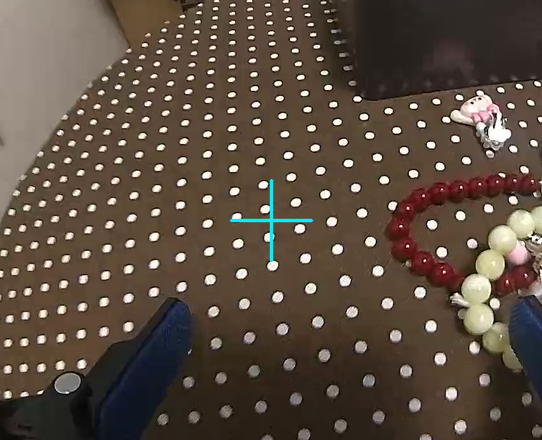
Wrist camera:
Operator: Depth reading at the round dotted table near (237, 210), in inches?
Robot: Somewhere near 6 inches.
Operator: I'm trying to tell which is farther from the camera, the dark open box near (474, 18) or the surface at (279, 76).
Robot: The surface at (279, 76) is more distant.
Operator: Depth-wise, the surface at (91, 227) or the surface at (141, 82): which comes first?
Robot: Going with the surface at (91, 227).
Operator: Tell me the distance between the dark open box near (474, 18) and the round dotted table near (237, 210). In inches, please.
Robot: It comes to 5 inches.
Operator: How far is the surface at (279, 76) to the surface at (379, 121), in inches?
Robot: I'd say 2 inches.
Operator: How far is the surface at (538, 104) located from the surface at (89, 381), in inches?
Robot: Straight line: 8 inches.
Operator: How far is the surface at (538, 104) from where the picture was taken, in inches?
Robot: The surface at (538, 104) sits about 6 inches away.
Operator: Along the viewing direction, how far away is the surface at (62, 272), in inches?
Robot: The surface at (62, 272) sits about 6 inches away.
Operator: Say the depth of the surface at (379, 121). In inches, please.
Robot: The surface at (379, 121) sits about 7 inches away.
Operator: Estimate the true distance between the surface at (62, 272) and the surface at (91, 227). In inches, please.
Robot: Roughly 1 inch in a straight line.
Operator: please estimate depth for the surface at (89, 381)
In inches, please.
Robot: It's about 3 inches away.
